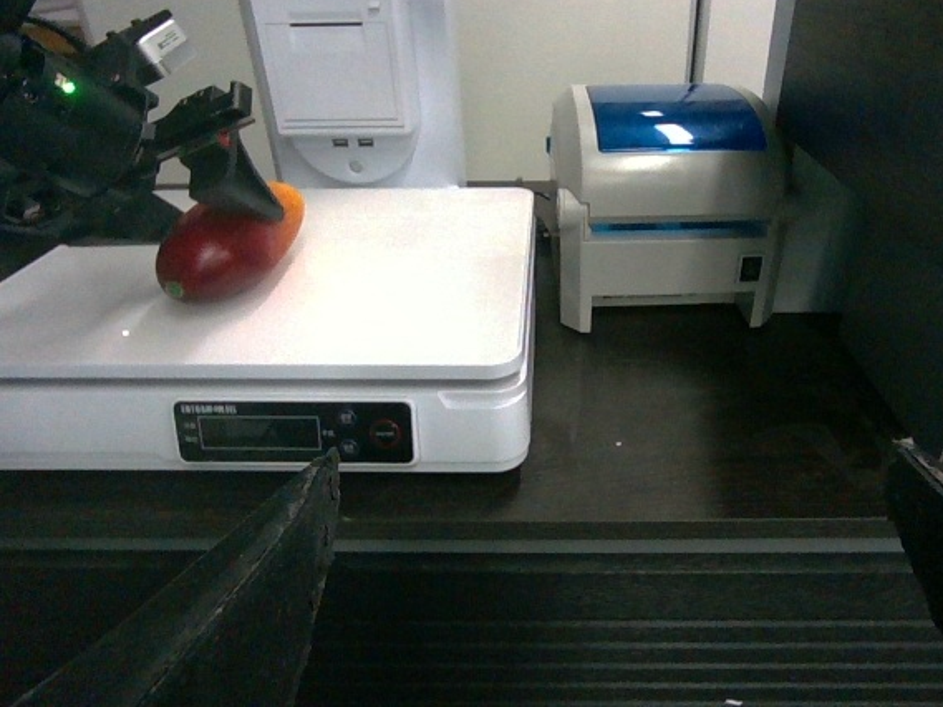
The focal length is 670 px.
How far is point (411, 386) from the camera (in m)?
0.365
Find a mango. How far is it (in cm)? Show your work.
Position in the image: (231, 247)
Opposite edges: (156, 268), (302, 224)
Size in the image = sqrt((302 - 156)^2 + (268 - 224)^2) = 152 px
Physical size ≈ 8.7 cm
Distance = focal length * physical size / size in the image = 670 * 8.7 / 152 = 38.3 cm
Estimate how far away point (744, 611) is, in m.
0.412
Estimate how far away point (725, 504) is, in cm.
39.5
